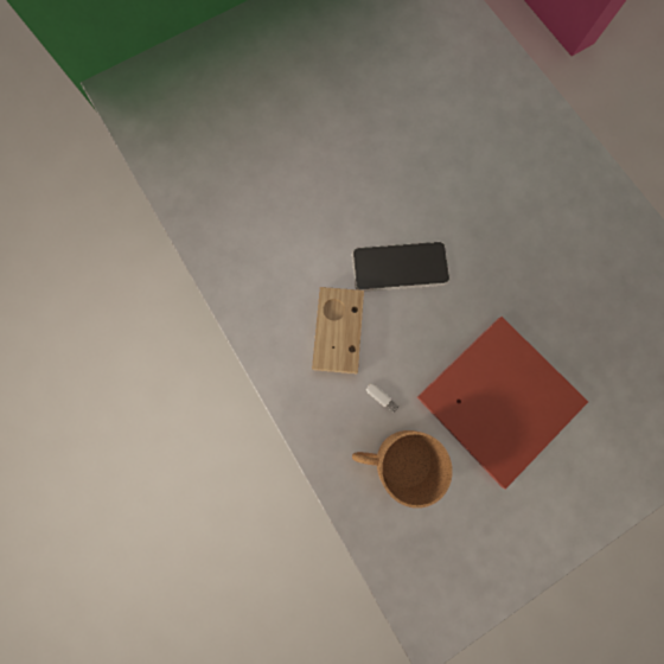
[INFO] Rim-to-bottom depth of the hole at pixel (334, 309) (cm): 0.9 centimetres
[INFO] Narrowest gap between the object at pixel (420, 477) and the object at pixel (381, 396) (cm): 2.8 centimetres
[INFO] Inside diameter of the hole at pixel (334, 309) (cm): 3.4 centimetres
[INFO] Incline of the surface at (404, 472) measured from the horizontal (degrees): 0°
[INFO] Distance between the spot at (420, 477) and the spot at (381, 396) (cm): 12.8 centimetres
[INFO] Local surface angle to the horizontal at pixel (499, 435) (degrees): 0°
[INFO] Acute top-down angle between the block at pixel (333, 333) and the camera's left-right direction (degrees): 85°
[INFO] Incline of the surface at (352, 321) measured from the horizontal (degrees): 0°
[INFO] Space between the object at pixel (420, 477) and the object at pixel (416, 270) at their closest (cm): 21.6 centimetres
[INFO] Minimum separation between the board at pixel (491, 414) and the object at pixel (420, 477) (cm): 3.4 centimetres
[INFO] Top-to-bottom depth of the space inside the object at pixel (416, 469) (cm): 7.2 centimetres
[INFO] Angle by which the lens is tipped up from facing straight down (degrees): 10°
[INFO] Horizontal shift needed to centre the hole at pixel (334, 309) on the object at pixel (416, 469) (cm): 24.4 centimetres
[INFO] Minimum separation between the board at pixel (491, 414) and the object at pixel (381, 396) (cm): 3.2 centimetres
